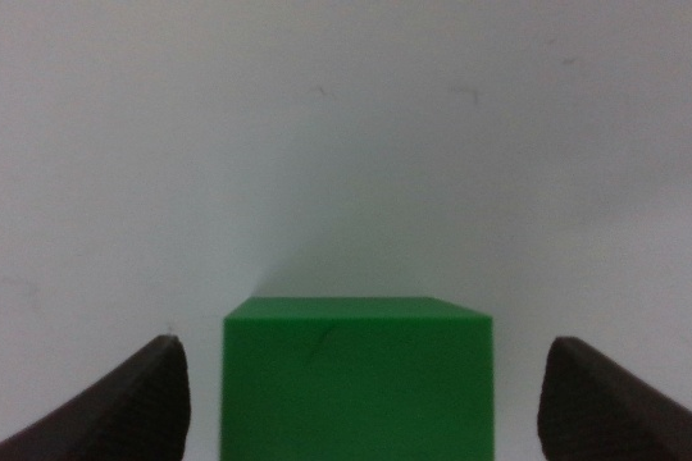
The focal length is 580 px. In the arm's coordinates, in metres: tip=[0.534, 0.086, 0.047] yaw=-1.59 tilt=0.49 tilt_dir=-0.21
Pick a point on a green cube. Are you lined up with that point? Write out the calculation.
Green cube: at (358, 377)
Spot straight below the gripper: (359, 389)
Offset right in the image ≈ -0.001 m
Offset up in the image ≈ 0.004 m
Image right, in the arm's axes = (cos(yaw), sin(yaw)) = (cos(-1.59), sin(-1.59)) = (-0.019, -1.000)
Image up, in the arm's axes = (-sin(yaw), cos(yaw)) = (1.000, -0.019)
Move = offset right * image right + offset up * image up = -0.001 * (-0.019, -1.000) + 0.004 * (1.000, -0.019) = (0.004, 0.001) m
Target = tip + move = (0.534, 0.086) + (0.004, 0.001) = (0.538, 0.087) m
Length of the move = sqrt(0.004^2 + 0.001^2) = 0.004 m
Lined up (within 0.02 m)? 0.004 < 0.02, so yes
